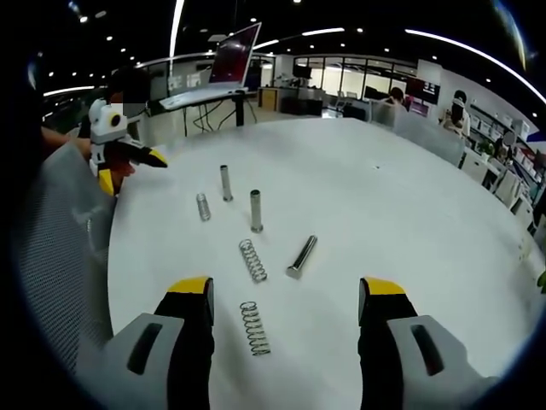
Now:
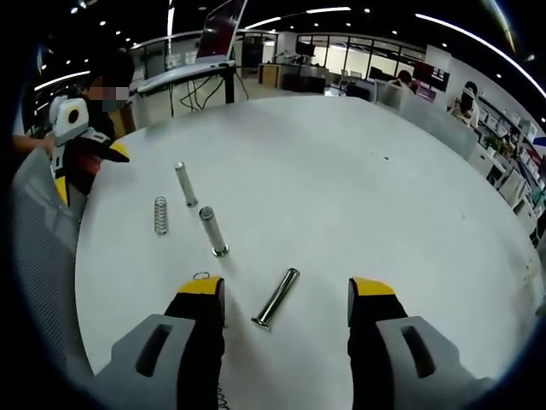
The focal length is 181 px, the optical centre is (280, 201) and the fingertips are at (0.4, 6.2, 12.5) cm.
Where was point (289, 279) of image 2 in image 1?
[311, 241]
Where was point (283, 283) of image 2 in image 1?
[307, 244]
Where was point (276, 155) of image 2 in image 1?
[289, 166]
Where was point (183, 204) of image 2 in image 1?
[221, 199]
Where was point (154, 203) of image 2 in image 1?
[195, 198]
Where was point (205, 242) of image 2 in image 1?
[243, 224]
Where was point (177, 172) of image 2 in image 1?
[221, 170]
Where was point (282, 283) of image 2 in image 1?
[306, 244]
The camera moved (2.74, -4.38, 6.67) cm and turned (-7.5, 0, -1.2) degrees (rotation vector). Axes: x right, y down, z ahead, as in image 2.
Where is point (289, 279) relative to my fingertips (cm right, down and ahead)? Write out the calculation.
Match in image 1: (311, 241)
Lens distortion: small
Without the rotation = (311, 241) rotated by (7.5, 0, 1.2) degrees = (310, 217)
Shift in y = 217 - 279 = -62 px
Pixels from centre = 217 - 201 = 16 px
Depth = (focal length * move down - pixels from centre * move ahead) / shift = (181 * (-4.38) - 16 * 6.67) / (-62) = (-792.78 - 106.72) / (-62) = -899.5 / (-62) = 14.5 cm
Right of the camera ~ 0.8 cm
Down from the camera ~ 6.7 cm
Offset = (right, down, depth) - fingertips = (0.8, 6.7, 14.5) - (0.4, 6.2, 12.5) = (0.4, 0.5, 2.0) cm
Is that point where the fingertips would close? no
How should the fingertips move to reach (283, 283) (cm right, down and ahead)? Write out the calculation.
Match in image 1: (307, 244)
Lens distortion: small
Without the rotation = (307, 244) rotated by (7.5, 0, 1.2) degrees = (306, 220)
Shift in y = 220 - 283 = -63 px
Pixels from centre = 220 - 201 = 19 px
Depth = (focal length * move down - pixels from centre * move ahead) / shift = (181 * (-4.38) - 19 * 6.67) / (-63) = (-792.78 - 126.73) / (-63) = -919.51 / (-63) = 14.6 cm
Right of the camera ~ 0.3 cm
Down from the camera ~ 7.1 cm
Offset = (right, down, depth) - fingertips = (0.3, 7.1, 14.6) - (0.4, 6.2, 12.5) = (-0.1, 0.9, 2.1) cm
Is that point where the fingertips would close? no
